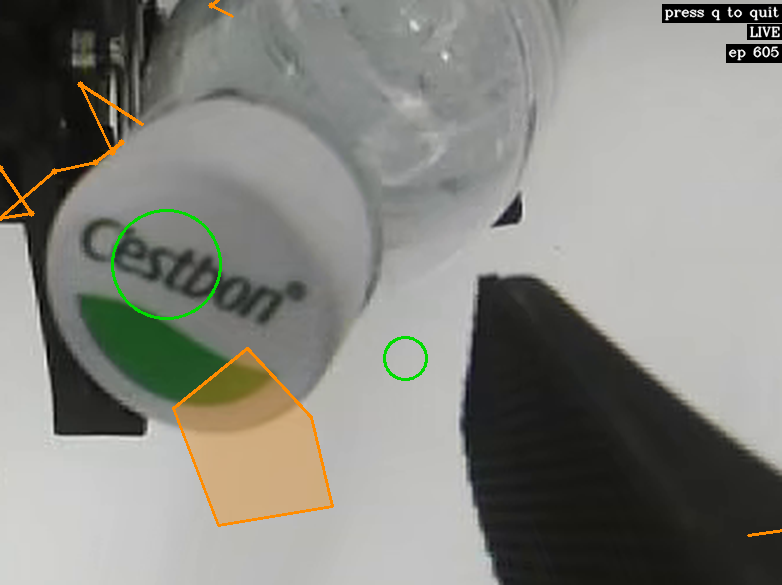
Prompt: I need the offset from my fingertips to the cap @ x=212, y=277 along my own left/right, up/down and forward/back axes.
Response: In the tool frame, the cap @ x=212, y=277 is offset from the fingertips by 0.1 cm to the left, 1.0 cm up and 0.3 cm forward.

